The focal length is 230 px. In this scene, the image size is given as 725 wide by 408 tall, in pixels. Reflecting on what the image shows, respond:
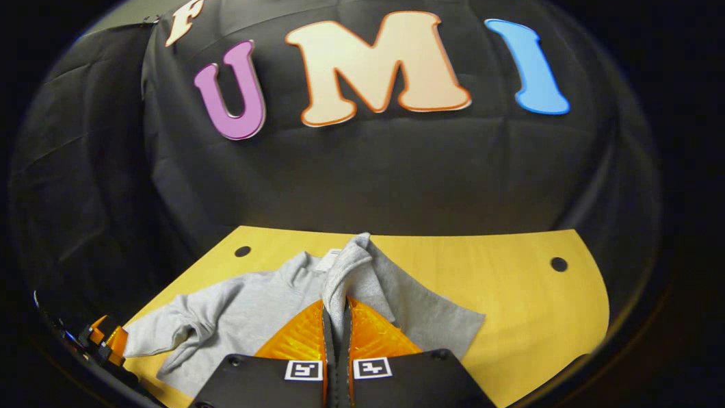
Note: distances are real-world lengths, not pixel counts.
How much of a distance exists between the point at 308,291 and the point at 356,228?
256 millimetres

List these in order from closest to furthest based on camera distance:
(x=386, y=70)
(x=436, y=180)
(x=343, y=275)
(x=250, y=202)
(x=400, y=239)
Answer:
(x=343, y=275), (x=386, y=70), (x=436, y=180), (x=400, y=239), (x=250, y=202)

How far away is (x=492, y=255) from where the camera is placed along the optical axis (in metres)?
0.443

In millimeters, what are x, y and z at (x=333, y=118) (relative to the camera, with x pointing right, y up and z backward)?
(-61, 219, -461)

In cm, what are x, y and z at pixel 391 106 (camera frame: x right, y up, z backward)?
(6.8, 23.4, -42.4)

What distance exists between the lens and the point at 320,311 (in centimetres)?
11.3

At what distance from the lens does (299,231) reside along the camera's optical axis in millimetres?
677

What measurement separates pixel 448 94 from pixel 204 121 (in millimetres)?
703

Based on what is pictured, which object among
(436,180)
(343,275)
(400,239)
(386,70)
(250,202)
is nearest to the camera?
(343,275)

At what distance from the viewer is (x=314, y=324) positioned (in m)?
0.096

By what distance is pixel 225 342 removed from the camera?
276mm

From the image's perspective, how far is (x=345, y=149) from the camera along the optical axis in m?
0.498

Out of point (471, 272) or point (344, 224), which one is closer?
point (471, 272)

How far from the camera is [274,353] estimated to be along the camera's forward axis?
2.56 inches

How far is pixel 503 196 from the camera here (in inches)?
18.46

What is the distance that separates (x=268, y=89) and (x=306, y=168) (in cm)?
26.0

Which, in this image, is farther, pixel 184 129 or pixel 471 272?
pixel 184 129

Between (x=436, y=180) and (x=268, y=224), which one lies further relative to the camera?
(x=268, y=224)

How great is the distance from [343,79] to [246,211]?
57.3 cm

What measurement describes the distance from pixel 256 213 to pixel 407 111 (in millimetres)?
590

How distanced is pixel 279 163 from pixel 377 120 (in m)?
0.294

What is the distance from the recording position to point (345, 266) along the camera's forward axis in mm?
134

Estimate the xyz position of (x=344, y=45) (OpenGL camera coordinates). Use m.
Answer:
(-0.025, 0.397, -0.362)
